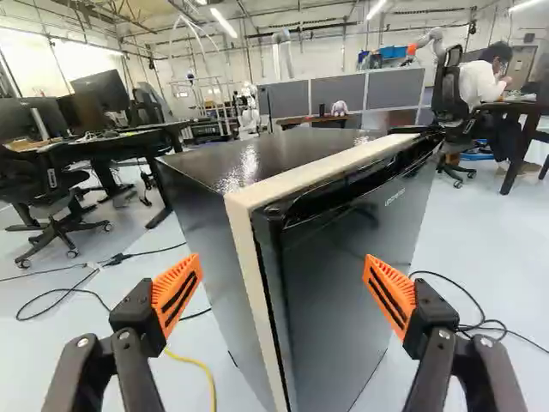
range to the door at <346, 283> (millimetres) ... 302
distance the spot at <216, 123> to the door at <346, 283> (millimetres) ... 5678
Distance (the spot at <48, 298>, the spot at <217, 328>) (millimetres) ... 1132
the spot at <217, 328> distance from viewpoint (millimetres) ... 930
depth reading for the spot at <75, 392> (millimetres) ... 78
distant one of the spot at <48, 298>, the spot at <216, 123> ... spot at <216, 123>
the spot at <490, 300> distance from viewpoint (millimetres) ... 940
